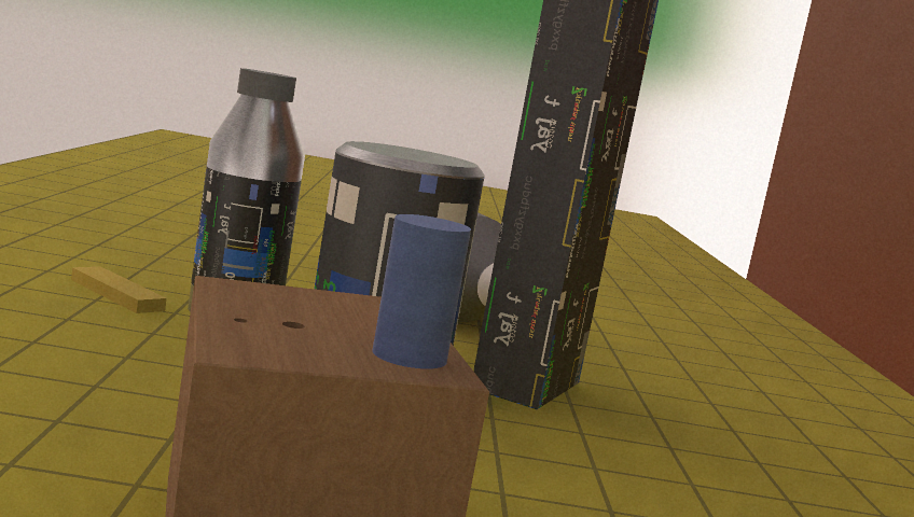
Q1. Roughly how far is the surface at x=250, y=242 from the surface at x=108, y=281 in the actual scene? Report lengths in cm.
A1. 8.8 cm

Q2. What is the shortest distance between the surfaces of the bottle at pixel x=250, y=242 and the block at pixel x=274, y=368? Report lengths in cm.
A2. 19.9 cm

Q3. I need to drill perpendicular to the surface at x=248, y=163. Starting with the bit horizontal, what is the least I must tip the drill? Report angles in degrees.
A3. 0 deg

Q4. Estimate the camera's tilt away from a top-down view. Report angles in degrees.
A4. 80 deg

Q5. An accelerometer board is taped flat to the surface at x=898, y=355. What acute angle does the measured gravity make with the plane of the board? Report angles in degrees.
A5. 0 deg

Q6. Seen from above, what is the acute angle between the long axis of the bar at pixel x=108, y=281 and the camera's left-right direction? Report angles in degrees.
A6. 41 deg

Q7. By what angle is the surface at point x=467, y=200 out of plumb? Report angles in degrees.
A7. 0 deg

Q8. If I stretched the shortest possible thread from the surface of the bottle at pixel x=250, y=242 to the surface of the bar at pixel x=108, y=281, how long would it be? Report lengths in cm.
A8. 1.4 cm

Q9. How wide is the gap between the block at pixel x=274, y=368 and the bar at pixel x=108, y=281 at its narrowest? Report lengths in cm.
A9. 20.4 cm

